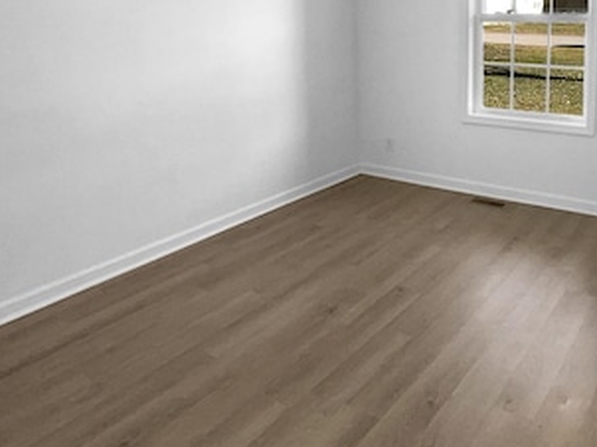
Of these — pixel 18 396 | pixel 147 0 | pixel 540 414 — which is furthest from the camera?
pixel 147 0

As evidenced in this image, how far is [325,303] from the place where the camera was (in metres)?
3.07

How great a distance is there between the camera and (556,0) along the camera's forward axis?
3.90m

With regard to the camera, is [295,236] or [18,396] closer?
[18,396]

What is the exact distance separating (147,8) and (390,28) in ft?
7.01

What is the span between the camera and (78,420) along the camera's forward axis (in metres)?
2.39

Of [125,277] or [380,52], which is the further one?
[380,52]

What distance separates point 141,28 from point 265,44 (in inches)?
40.8

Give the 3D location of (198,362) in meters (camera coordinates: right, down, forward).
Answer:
(-0.40, 0.57, 2.67)

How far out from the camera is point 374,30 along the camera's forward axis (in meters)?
4.87

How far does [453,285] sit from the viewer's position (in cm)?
313

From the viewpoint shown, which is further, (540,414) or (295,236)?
(295,236)

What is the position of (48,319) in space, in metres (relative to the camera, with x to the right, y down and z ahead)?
(-1.18, 0.44, 3.16)

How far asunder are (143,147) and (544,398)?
2.57m

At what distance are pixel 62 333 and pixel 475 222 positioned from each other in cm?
256

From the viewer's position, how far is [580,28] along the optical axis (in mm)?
3993

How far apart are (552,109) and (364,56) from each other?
1.68 metres

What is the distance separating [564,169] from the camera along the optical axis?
4088 mm

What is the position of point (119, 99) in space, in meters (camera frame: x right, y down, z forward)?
(-0.98, -0.71, 3.43)

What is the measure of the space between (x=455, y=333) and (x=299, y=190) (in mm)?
2342

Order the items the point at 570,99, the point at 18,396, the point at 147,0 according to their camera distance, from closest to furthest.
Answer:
the point at 18,396
the point at 147,0
the point at 570,99

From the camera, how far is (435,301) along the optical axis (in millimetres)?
2982

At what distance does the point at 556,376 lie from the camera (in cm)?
231
